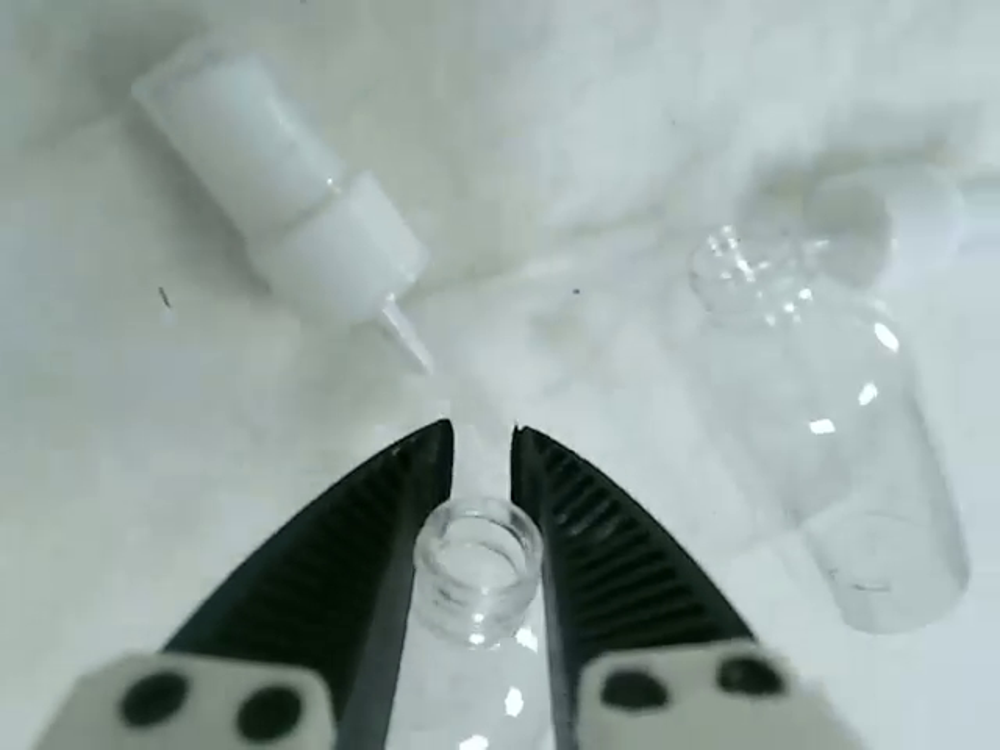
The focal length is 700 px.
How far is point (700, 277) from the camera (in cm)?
15.8
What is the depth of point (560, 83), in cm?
12.9
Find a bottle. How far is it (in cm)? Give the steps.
Position in the image: (807, 382)
Edges: (731, 468), (914, 384)
Size in pixels = sqrt((914 - 731)**2 + (468 - 384)**2) = 201 px
True size ~ 5.2 cm
Distance = focal length * true size / size in pixels = 700 * 5.2 / 201 = 18.1 cm
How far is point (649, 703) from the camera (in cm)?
7.5
